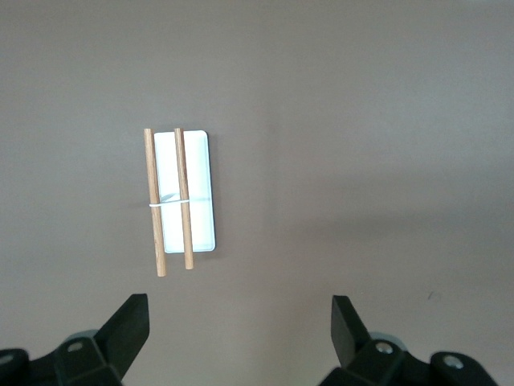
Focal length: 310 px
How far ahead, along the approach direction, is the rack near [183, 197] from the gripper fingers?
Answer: 368 millimetres forward.
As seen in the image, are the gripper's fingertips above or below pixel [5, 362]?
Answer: In the image, the gripper's fingertips are above pixel [5, 362].
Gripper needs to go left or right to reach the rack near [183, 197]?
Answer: Confirmed: left.
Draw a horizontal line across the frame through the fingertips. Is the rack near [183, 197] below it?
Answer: No.
